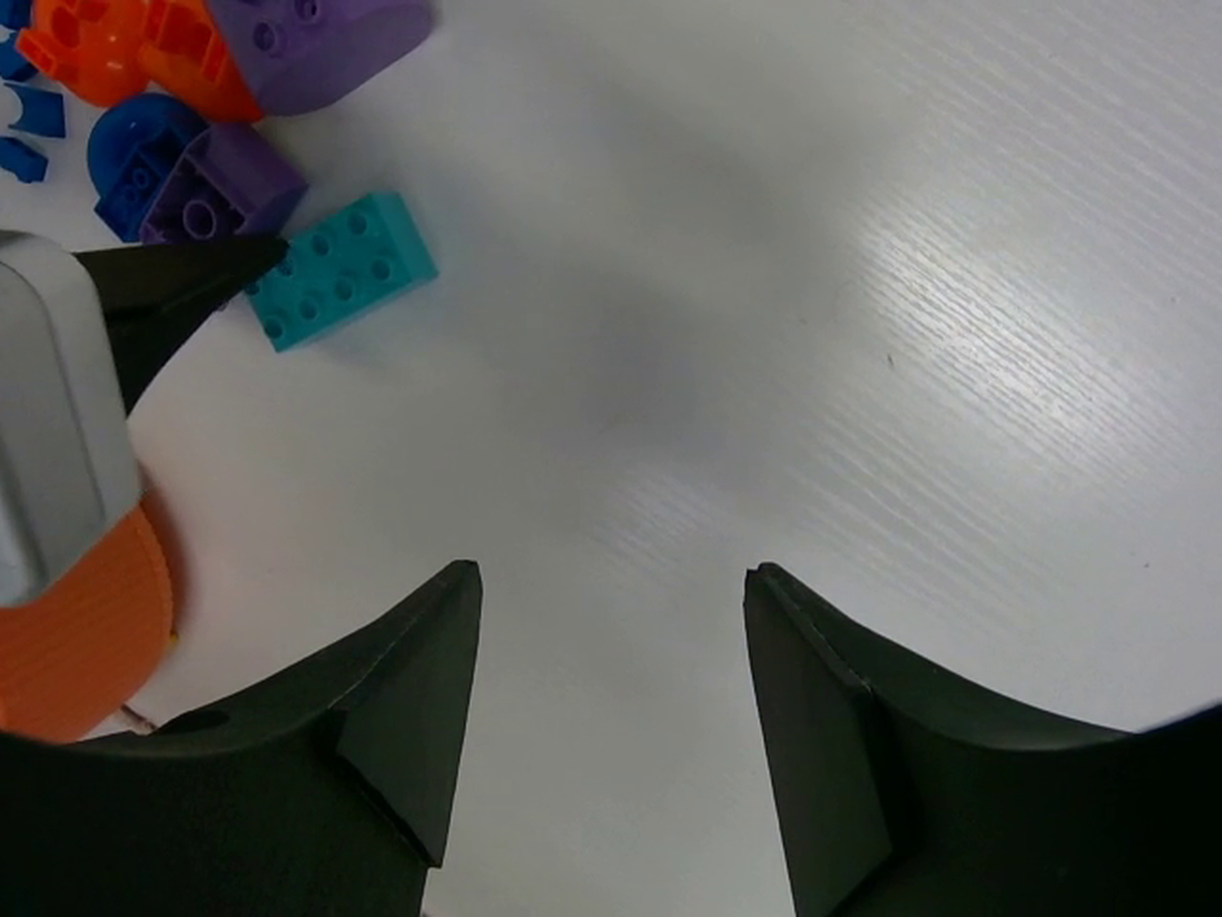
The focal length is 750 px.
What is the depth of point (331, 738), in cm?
7.3
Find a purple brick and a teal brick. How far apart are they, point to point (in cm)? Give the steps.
Purple brick: pixel (231, 186), depth ≈ 24.9 cm
Teal brick: pixel (363, 256), depth ≈ 25.0 cm
Offset across the image ≈ 5.1 cm
Depth offset = 25.0 - 24.9 = 0.1 cm
Straight-line distance = sqrt(offset across the image^2 + depth offset^2) = sqrt(5.1^2 + 0.1^2) = 5.1 cm
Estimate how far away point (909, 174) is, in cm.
22.4
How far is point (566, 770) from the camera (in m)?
0.320
